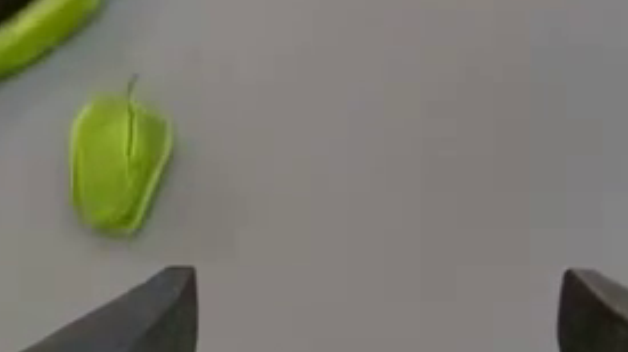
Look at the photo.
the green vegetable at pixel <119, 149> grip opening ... 2.7 centimetres
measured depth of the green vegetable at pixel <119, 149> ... 20.7 centimetres
